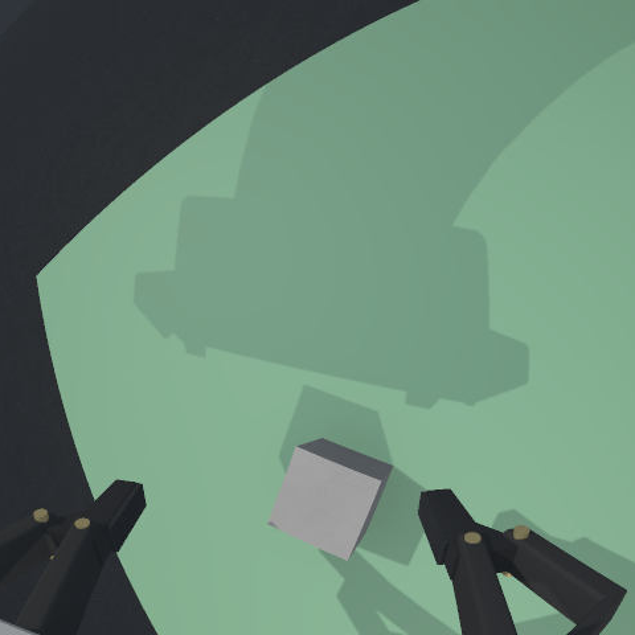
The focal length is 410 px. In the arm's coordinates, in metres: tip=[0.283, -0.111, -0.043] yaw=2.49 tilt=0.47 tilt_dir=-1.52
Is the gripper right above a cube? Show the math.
Cube: pixel (330, 496)
Where the gripper would land: (309, 486)
Gap right in the image: about 0.009 m
Gap up in the image: about -0.003 m
Image right, in the arm's axes = (cos(yaw), sin(yaw)) = (cos(2.49), sin(2.49)) = (-0.795, 0.606)
Image up, in the arm's axes = (-sin(yaw), cos(yaw)) = (-0.606, -0.795)
Move = gap right * image right + gap up * image up = 0.009 * (-0.795, 0.606) + (-0.003) * (-0.606, -0.795) = (-0.005, 0.008) m
Goal = tip + move = (0.283, -0.111) + (-0.005, 0.008) = (0.278, -0.103) m
Length of the move = sqrt((-0.005)^2 + 0.008^2) = 0.009 m
Lined up (within 0.02 m)? 0.009 < 0.02, so yes
